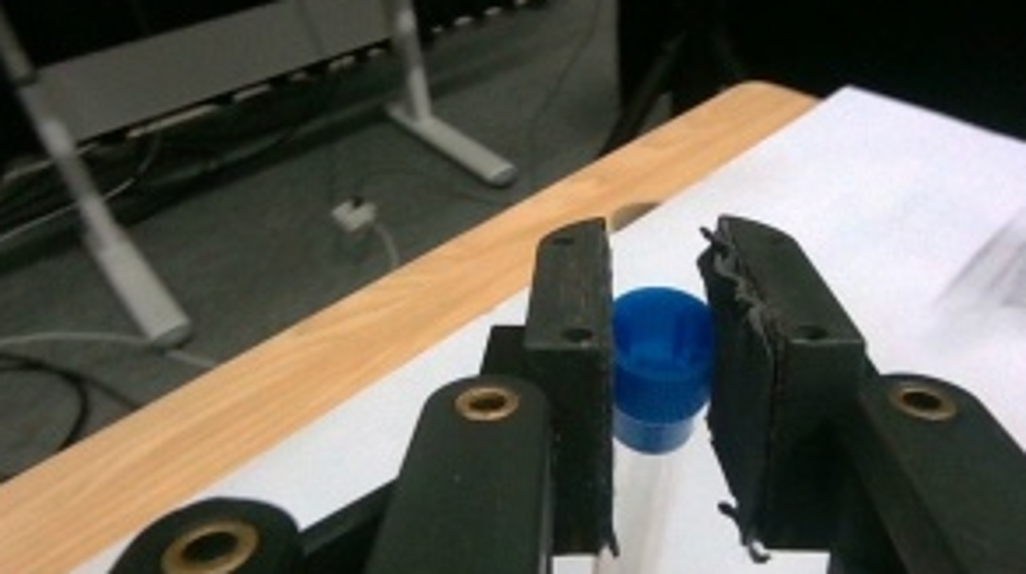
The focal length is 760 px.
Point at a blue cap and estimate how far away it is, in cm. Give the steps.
Location: (663, 320)
Edge pixels: (663, 288), (663, 453)
Size in the image = 453 - 288 = 165 px
True size ~ 2.1 cm
Depth = focal length * true size / size in the image = 760 * 2.1 / 165 = 9.7 cm
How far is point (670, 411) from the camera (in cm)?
9.4
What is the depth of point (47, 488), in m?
0.380
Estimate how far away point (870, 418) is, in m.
0.070
